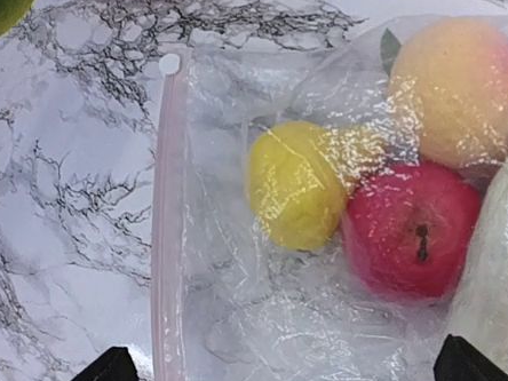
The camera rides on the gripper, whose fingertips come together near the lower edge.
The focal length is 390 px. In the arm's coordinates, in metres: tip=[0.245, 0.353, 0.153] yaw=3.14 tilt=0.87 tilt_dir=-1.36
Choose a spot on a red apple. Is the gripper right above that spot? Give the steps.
Red apple: pixel (410, 217)
Going straight down, the gripper lands at: (339, 338)
Offset right in the picture ~ 0.042 m
Offset up in the picture ~ 0.057 m
Picture right, in the arm's axes = (cos(yaw), sin(yaw)) = (cos(3.14), sin(3.14)) = (-1.000, 0.002)
Picture up, in the arm's axes = (-sin(yaw), cos(yaw)) = (-0.002, -1.000)
Move = offset right * picture right + offset up * picture up = 0.042 * (-1.000, 0.002) + 0.057 * (-0.002, -1.000) = (-0.042, -0.057) m
New position = tip + move = (0.245, 0.353) + (-0.042, -0.057) = (0.203, 0.296) m
Length of the move = sqrt((-0.042)**2 + (-0.057)**2) = 0.071 m
Lined up (within 0.02 m)? 0.071 >= 0.02, so no
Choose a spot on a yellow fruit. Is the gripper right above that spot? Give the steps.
Yellow fruit: pixel (306, 166)
Going straight down, the gripper lands at: (339, 338)
Offset right in the picture ~ -0.005 m
Offset up in the picture ~ 0.085 m
Picture right, in the arm's axes = (cos(yaw), sin(yaw)) = (cos(3.14), sin(3.14)) = (-1.000, 0.002)
Picture up, in the arm's axes = (-sin(yaw), cos(yaw)) = (-0.002, -1.000)
Move = offset right * picture right + offset up * picture up = -0.005 * (-1.000, 0.002) + 0.085 * (-0.002, -1.000) = (0.005, -0.085) m
New position = tip + move = (0.245, 0.353) + (0.005, -0.085) = (0.250, 0.268) m
Length of the move = sqrt(0.005**2 + (-0.085)**2) = 0.085 m
Lined up (within 0.02 m)? 0.085 >= 0.02, so no
